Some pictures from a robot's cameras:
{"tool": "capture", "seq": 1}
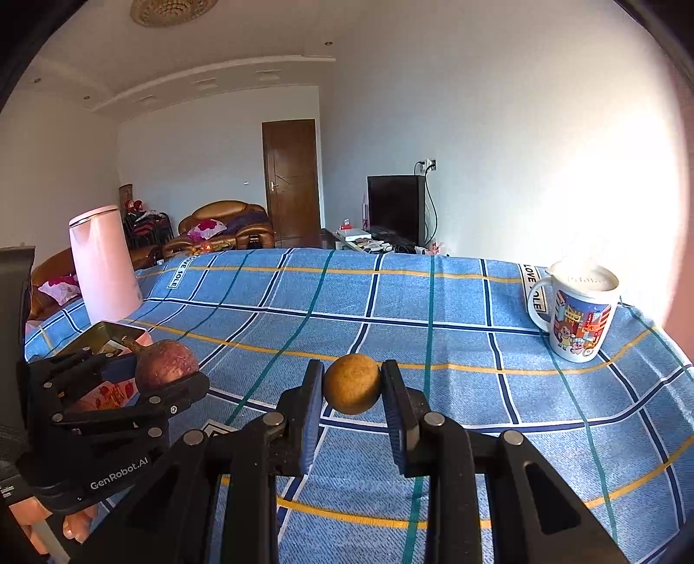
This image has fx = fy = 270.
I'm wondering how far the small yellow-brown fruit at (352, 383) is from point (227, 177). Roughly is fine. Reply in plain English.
The straight-line distance between point (227, 177) and the small yellow-brown fruit at (352, 383) is 445 cm.

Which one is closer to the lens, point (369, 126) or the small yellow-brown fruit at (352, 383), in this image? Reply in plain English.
Checking point (369, 126) against the small yellow-brown fruit at (352, 383), the one with less depth is the small yellow-brown fruit at (352, 383).

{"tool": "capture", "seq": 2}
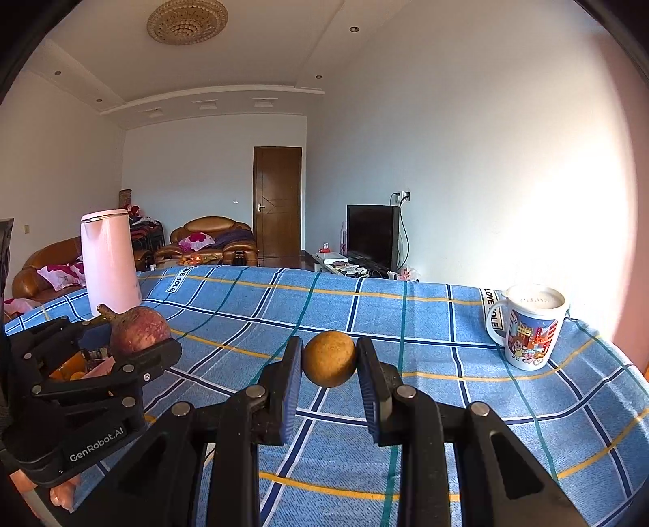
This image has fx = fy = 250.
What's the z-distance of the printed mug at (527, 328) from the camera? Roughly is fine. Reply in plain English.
The printed mug at (527, 328) is at a depth of 23 cm.

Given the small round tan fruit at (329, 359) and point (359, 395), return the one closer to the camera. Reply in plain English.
Of the small round tan fruit at (329, 359) and point (359, 395), the camera is closer to the small round tan fruit at (329, 359).

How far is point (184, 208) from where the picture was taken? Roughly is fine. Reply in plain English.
Along the camera's viewing axis, point (184, 208) is 368 cm out.

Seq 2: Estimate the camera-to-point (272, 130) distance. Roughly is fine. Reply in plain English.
The distance from the camera to point (272, 130) is 386 cm.

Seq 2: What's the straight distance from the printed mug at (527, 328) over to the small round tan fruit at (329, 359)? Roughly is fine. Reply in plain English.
The distance from the printed mug at (527, 328) to the small round tan fruit at (329, 359) is 27 cm.

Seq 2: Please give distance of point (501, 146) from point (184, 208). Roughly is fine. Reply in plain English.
distance from point (501, 146) to point (184, 208) is roughly 440 cm

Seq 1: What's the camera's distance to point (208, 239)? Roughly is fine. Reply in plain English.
From where the picture was taken, point (208, 239) is about 296 cm away.

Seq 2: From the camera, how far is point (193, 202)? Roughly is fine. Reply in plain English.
Point (193, 202) appears at a camera distance of 372 cm.

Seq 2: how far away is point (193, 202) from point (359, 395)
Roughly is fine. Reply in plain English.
Point (193, 202) lies at a distance from point (359, 395) of about 445 cm.

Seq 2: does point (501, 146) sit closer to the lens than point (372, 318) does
No.

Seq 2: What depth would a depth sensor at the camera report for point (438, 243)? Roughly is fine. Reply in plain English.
Point (438, 243) is at a depth of 139 cm.

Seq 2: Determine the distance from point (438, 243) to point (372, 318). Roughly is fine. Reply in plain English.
A string stretched from point (438, 243) to point (372, 318) would measure 122 cm.

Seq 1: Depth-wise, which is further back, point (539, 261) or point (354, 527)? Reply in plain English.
Between point (354, 527) and point (539, 261), the one that lies farther from the camera is point (539, 261).

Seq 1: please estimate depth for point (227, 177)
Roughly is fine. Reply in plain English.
The z-distance from the camera to point (227, 177) is 359 cm.

